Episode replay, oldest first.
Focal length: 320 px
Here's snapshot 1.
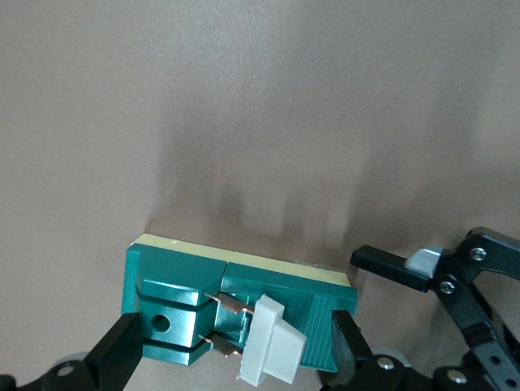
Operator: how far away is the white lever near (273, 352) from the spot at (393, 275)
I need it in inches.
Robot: 2.7in
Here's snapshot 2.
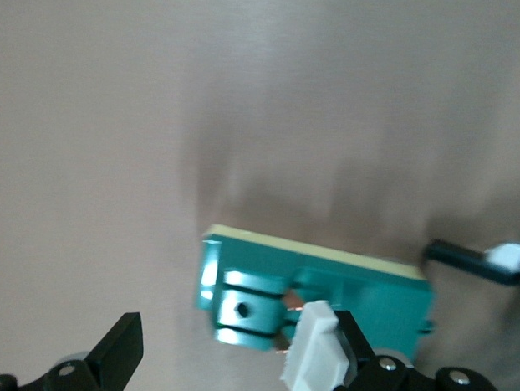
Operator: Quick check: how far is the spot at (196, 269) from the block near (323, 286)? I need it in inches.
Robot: 3.3in
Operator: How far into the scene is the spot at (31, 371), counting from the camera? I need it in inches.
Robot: 9.2in
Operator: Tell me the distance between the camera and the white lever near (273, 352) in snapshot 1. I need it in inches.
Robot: 5.4in
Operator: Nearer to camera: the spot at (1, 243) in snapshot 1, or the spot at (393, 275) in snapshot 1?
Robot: the spot at (393, 275) in snapshot 1
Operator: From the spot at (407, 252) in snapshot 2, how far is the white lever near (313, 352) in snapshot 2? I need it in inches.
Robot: 3.3in
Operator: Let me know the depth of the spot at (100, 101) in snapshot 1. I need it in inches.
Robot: 6.8in
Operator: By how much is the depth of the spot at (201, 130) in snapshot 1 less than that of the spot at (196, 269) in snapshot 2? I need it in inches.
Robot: 1.1in
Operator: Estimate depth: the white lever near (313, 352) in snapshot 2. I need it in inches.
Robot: 5.3in
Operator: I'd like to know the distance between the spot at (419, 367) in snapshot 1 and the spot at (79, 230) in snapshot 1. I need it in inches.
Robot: 8.6in
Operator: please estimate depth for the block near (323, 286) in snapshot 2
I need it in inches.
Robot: 6.1in
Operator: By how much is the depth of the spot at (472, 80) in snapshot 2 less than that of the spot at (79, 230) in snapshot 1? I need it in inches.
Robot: 1.1in
